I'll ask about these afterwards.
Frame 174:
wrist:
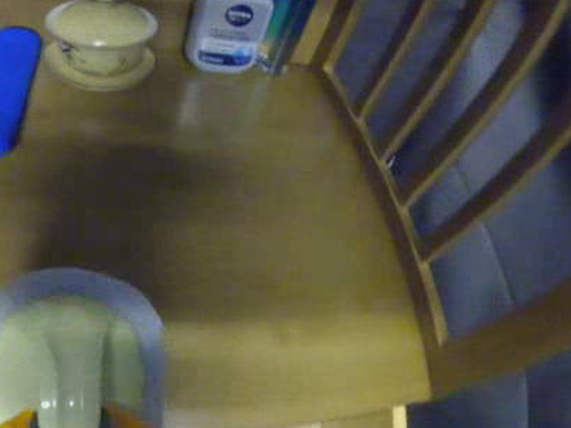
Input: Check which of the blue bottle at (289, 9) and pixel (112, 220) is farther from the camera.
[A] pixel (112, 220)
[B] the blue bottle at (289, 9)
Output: B
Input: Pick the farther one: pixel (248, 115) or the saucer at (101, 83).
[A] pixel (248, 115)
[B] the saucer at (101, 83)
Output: A
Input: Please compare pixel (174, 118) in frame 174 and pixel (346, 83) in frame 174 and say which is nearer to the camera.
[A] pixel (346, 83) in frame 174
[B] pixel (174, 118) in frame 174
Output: B
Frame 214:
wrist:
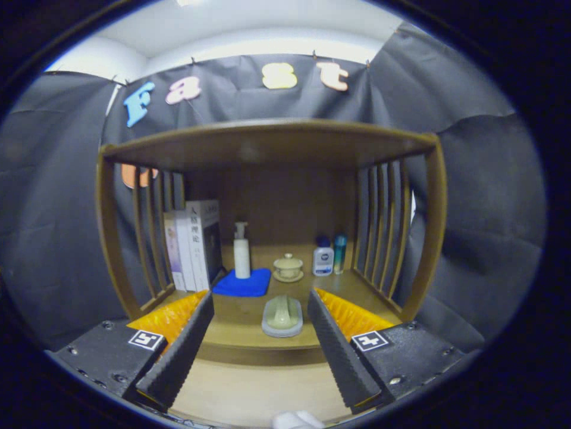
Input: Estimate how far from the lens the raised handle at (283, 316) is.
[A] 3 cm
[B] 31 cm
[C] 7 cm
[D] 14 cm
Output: B
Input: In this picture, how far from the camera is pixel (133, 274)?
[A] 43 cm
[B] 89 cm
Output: B
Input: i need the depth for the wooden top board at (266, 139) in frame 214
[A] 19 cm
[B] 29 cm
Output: B
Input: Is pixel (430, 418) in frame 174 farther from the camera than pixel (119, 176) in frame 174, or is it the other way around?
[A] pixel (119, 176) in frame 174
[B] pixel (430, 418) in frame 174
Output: B
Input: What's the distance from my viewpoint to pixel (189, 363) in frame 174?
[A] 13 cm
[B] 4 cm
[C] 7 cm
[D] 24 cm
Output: D
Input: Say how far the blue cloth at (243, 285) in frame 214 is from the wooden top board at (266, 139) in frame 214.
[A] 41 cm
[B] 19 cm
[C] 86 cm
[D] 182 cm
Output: A
